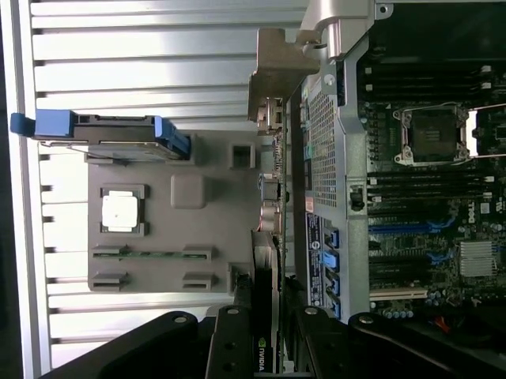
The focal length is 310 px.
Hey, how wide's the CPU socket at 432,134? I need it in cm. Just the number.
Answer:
8.1
